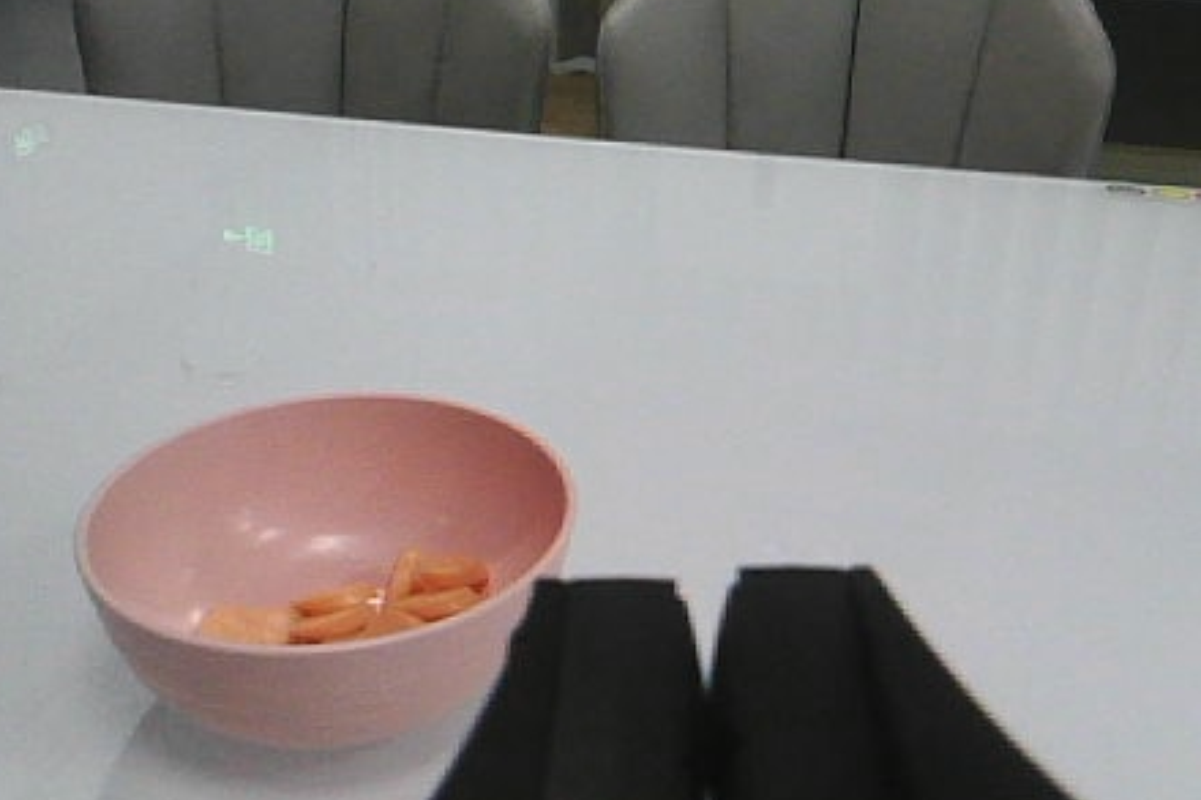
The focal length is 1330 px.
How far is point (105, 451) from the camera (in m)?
0.512
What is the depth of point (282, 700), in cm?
33.6
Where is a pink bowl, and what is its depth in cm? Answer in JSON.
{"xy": [285, 501], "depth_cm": 42.6}
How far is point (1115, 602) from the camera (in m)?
0.460
